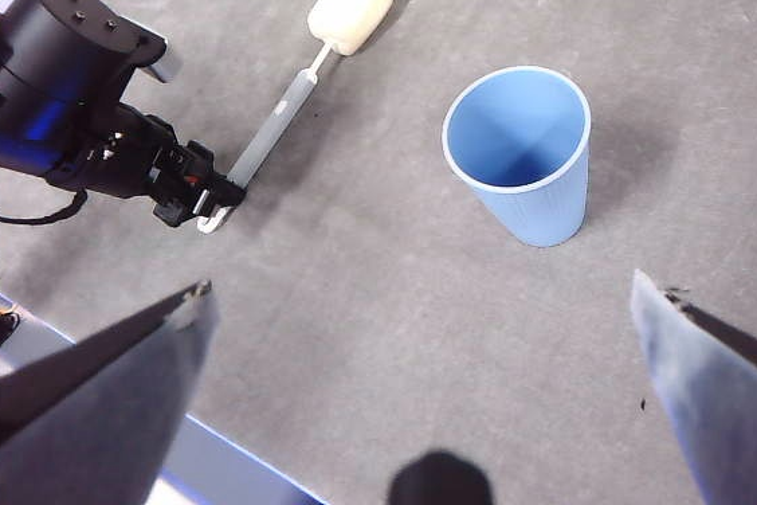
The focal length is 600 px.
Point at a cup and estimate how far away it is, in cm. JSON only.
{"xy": [517, 128], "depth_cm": 39.1}
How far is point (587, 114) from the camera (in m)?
0.323
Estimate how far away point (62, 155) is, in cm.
37.1
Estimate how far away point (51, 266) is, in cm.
53.8
